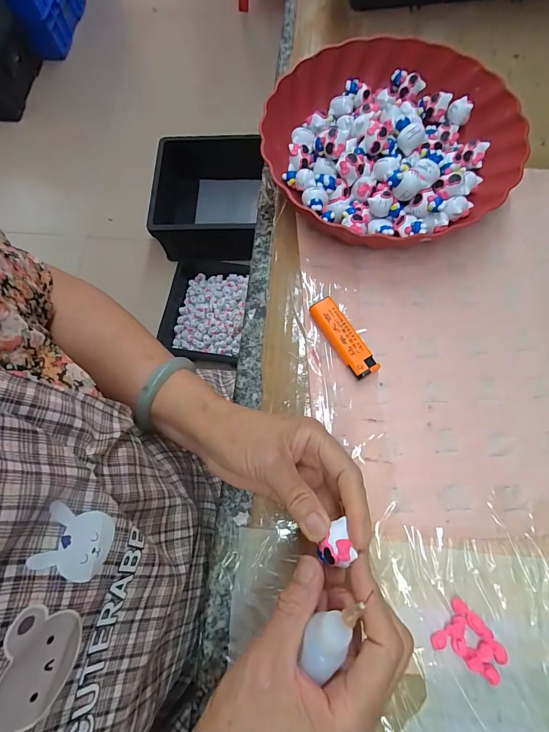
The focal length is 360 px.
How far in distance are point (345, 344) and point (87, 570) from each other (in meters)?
0.240

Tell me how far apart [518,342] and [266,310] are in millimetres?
233

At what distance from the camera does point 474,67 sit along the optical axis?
1.226 feet

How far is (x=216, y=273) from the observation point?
1.164m

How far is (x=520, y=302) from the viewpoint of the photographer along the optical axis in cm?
33.5

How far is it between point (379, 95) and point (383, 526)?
442mm

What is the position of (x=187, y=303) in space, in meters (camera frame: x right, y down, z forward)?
(-0.286, -0.207, 1.170)

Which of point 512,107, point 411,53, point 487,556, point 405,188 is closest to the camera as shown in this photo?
point 487,556

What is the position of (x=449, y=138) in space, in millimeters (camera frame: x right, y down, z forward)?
(185, -241, 377)

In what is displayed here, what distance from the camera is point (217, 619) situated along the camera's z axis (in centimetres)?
27.2

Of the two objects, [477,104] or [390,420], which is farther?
[477,104]

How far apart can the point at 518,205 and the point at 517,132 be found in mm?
67

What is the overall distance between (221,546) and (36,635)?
14.9cm

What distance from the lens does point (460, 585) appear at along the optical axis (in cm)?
26.4

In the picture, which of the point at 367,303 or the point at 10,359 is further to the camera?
the point at 367,303

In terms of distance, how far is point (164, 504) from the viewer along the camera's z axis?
0.248 m

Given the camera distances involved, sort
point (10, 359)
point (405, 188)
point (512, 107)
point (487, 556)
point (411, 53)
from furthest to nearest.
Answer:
point (411, 53) > point (512, 107) > point (405, 188) > point (487, 556) > point (10, 359)

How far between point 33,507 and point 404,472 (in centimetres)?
25.2

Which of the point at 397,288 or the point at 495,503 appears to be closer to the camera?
the point at 495,503

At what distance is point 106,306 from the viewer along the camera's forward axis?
0.320 m

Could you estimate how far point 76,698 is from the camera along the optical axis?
173 millimetres

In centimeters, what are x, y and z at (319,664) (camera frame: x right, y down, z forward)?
(2.3, 15.2, 18.2)

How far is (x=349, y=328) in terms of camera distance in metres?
0.316
